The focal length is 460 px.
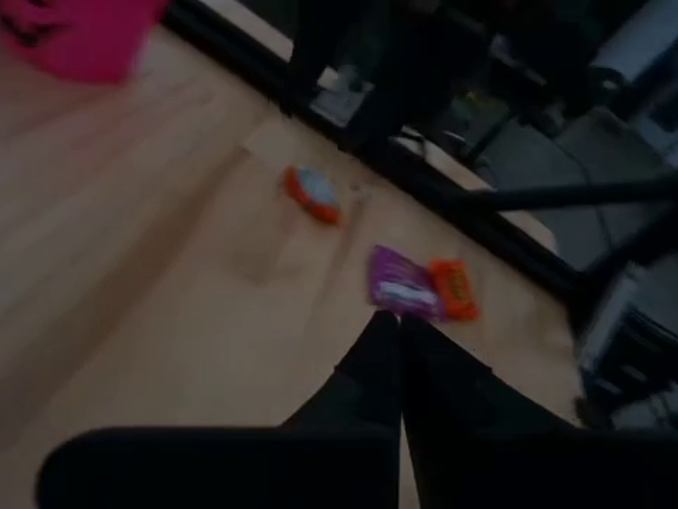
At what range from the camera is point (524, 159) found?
3559mm

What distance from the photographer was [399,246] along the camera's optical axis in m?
0.508

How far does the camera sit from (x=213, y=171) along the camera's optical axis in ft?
1.415

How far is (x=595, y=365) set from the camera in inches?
21.92

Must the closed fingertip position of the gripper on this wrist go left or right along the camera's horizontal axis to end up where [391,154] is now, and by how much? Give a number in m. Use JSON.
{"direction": "right", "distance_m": 0.053}

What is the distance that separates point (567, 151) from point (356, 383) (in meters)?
4.884

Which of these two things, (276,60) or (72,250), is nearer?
(72,250)

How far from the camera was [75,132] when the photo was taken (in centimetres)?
37.7

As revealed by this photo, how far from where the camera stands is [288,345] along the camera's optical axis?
351 mm

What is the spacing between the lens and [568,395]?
0.495 metres

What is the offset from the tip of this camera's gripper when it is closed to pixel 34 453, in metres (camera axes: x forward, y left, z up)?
(0.125, 0.168, -0.079)

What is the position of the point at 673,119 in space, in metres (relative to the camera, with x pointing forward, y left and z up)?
(4.699, -3.596, 1.453)

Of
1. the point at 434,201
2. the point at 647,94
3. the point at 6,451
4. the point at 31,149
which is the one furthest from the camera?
the point at 647,94

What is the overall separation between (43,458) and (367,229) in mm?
344

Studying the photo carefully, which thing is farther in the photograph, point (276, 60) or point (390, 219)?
point (276, 60)

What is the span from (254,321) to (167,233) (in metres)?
0.097

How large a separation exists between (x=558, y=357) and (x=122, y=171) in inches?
19.78

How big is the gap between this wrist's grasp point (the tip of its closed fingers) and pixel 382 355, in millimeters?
29

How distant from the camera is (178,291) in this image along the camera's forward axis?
1.092 ft

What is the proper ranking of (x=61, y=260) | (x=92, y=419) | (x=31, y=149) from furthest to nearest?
(x=31, y=149) → (x=61, y=260) → (x=92, y=419)

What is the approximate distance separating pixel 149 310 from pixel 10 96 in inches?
8.31

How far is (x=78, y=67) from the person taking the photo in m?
0.403

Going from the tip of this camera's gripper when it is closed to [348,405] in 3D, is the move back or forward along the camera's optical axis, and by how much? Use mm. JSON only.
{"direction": "back", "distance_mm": 45}

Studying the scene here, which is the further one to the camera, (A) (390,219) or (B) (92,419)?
(A) (390,219)

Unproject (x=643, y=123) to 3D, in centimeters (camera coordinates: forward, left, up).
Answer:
(484.8, -336.5, 144.4)

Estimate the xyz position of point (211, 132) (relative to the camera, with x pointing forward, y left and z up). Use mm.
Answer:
(465, 127, 122)
